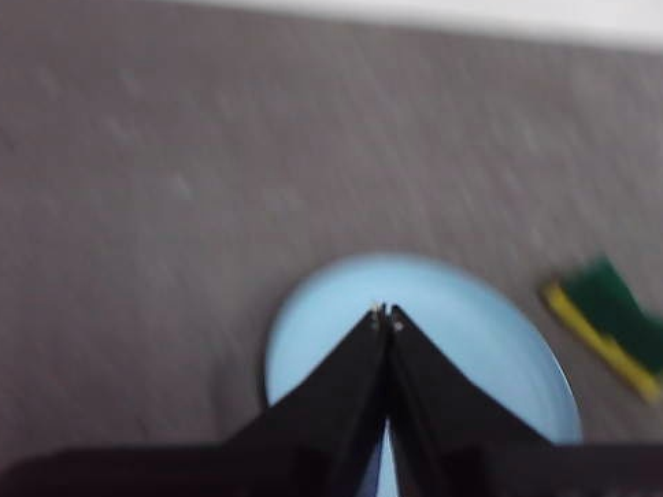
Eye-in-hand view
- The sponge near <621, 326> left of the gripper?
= No
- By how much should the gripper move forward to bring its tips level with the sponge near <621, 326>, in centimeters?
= 30.5
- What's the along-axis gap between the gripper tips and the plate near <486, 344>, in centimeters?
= 26.6
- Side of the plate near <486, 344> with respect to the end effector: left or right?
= right
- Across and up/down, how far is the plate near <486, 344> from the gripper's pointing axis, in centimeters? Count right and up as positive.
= [7.2, -18.0]
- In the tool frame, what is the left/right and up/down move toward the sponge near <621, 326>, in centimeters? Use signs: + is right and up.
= [18.3, -18.9]
